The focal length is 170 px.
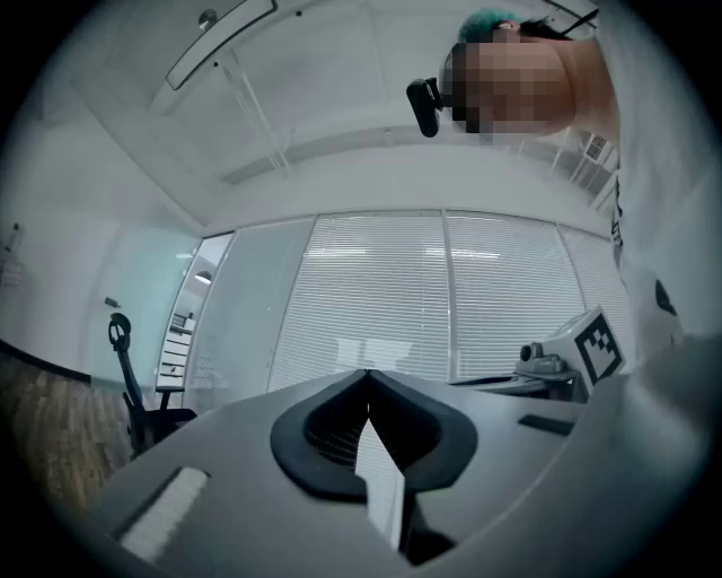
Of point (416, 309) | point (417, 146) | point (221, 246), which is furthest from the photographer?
point (221, 246)

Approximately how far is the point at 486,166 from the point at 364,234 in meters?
1.499

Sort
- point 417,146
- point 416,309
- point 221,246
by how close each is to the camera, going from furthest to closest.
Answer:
point 221,246, point 417,146, point 416,309

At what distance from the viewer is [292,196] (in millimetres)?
1710

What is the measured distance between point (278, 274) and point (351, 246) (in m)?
0.656

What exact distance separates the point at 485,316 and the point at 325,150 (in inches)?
97.08

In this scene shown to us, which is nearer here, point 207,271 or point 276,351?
point 276,351

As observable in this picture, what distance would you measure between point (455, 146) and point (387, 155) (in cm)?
81.7

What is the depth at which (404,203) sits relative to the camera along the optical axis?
132.3cm

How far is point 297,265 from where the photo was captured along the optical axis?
132.8 cm

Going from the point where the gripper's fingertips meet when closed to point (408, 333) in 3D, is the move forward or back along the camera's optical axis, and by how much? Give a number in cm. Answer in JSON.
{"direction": "forward", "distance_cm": 84.0}

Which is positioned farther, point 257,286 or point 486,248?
point 257,286

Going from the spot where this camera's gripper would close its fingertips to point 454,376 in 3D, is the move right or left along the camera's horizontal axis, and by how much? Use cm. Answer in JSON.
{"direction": "right", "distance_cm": 49.8}

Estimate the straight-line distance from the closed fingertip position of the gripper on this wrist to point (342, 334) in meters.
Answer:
0.959

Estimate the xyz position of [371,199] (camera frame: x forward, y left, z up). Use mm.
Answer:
(1421, -87, 782)

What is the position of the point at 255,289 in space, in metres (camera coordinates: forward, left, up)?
(1.336, 0.920, -0.024)

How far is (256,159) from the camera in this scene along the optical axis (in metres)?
1.935

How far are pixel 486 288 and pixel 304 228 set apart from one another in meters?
1.538

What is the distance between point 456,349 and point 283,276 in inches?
52.50

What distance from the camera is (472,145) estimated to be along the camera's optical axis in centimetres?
143.3

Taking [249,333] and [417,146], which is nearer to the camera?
[249,333]

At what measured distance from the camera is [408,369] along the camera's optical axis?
87.1cm

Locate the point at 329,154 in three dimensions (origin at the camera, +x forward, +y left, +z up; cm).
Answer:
(187.3, 41.6, 173.1)

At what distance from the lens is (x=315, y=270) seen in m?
1.268

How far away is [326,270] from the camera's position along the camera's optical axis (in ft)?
4.086

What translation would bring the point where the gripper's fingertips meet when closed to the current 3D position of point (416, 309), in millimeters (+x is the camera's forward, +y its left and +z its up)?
(885, -323, -86)

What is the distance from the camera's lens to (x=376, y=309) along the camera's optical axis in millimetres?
1046
